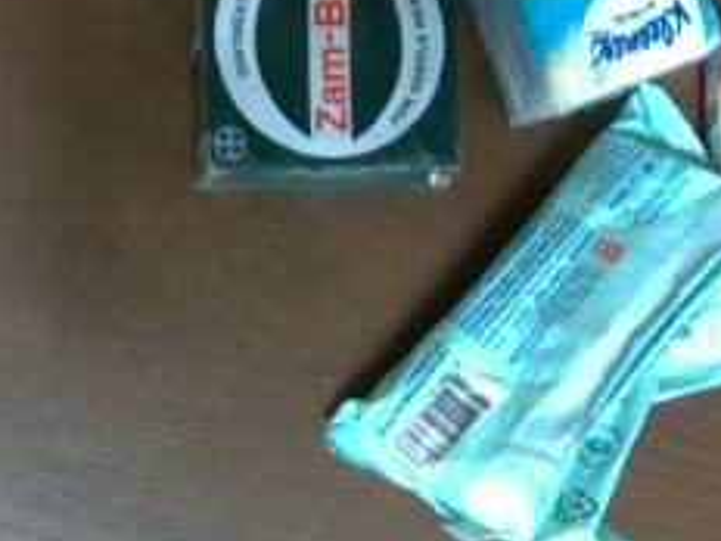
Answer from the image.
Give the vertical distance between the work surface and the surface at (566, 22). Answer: 37 millimetres
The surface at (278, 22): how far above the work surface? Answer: 27 millimetres
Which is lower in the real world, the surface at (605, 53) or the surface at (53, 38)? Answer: the surface at (53, 38)
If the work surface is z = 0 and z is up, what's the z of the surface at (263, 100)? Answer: 26 millimetres
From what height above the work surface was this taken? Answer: 261 millimetres
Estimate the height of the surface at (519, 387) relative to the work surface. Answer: 31 millimetres
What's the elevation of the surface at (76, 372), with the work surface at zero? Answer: 0 millimetres
